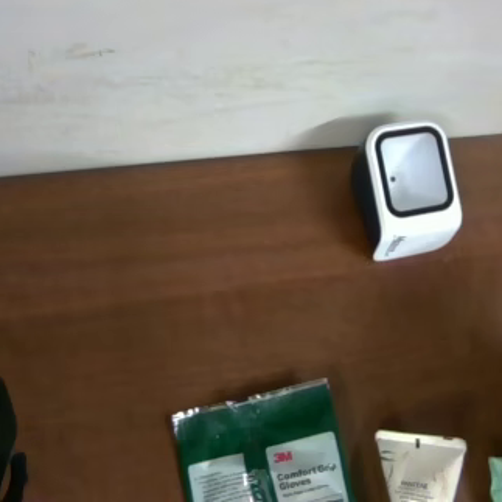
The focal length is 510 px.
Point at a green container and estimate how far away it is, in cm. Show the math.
Location: (258, 445)
Edge pixels: (180, 472), (339, 440)
Apparent size = √((339 − 180)² + (472 − 440)²) = 162 px
True size ≈ 13.9 cm
Depth = focal length × true size / apparent size = 510 × 13.9 / 162 = 43.8 cm
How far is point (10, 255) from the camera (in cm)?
49.2
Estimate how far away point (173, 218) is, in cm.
52.9
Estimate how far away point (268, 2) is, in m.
0.370
